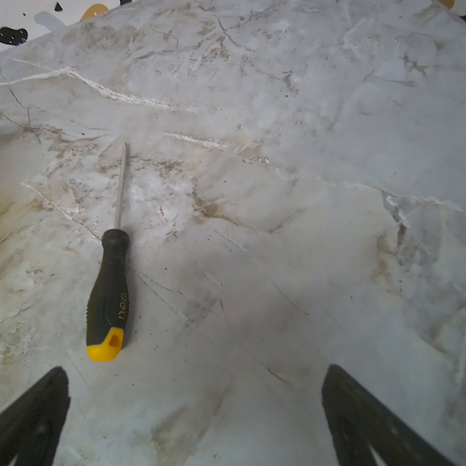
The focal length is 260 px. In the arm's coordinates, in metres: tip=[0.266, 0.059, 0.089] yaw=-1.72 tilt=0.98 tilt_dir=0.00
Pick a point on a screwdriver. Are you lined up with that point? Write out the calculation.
Screwdriver: pixel (107, 313)
Where the gripper would land if it went straight down: (222, 379)
Offset right in the picture ≈ -0.069 m
Offset up in the picture ≈ 0.036 m
Picture right, in the arm's axes = (cos(yaw), sin(yaw)) = (cos(-1.72), sin(-1.72)) = (-0.149, -0.989)
Picture up, in the arm's axes = (-sin(yaw), cos(yaw)) = (0.989, -0.149)
Move = offset right × picture right + offset up × picture up = -0.069 × (-0.149, -0.989) + 0.036 × (0.989, -0.149) = (0.046, 0.063) m
Goal = tip + move = (0.266, 0.059) + (0.046, 0.063) = (0.312, 0.122) m
Distance to move = √(0.046² + 0.063²) = 0.078 m
Lined up (within 0.02 m)? 0.078 ≥ 0.02, so no
